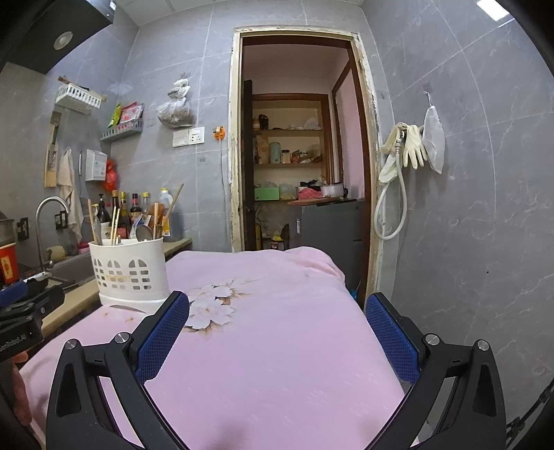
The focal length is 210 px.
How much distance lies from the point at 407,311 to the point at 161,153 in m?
1.481

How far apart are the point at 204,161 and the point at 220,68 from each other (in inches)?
21.26

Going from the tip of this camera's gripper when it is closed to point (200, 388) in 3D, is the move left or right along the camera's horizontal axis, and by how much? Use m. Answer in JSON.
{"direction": "left", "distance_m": 0.078}

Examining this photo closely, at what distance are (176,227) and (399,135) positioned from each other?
1117 millimetres

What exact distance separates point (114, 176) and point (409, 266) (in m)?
1.597

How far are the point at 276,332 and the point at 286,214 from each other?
206.7 centimetres

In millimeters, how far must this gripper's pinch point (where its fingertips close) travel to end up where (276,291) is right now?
295

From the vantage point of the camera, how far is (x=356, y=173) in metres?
1.626

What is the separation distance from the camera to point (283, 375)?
194 mm

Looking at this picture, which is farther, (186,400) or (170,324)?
(186,400)

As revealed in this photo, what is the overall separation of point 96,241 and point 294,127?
7.257 feet

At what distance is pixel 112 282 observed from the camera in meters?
0.303

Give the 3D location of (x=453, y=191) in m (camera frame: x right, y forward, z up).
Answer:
(0.642, 0.555, 0.141)

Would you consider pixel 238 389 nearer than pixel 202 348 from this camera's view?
Yes

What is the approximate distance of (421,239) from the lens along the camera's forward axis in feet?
2.579

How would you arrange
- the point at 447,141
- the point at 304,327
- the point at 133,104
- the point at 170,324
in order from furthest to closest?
the point at 133,104
the point at 447,141
the point at 304,327
the point at 170,324

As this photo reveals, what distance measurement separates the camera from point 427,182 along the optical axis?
71.4cm

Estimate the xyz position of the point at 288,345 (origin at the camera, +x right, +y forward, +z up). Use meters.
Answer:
(0.018, 0.248, -0.148)

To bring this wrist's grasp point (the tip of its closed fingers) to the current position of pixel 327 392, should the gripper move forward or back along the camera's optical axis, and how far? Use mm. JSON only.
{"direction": "forward", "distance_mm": 34}

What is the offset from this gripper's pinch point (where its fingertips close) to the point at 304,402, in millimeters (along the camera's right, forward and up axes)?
(28, 24, -127)

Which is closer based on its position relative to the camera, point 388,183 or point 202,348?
point 202,348

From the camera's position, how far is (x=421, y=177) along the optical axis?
29.46 inches

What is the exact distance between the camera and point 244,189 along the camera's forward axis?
1.116 meters

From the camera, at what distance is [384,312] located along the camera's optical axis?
0.087m

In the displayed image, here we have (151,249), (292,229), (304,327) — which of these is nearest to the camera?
(304,327)

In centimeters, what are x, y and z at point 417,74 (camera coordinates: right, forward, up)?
(62.5, 57.8, 68.4)

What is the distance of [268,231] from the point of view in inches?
91.96
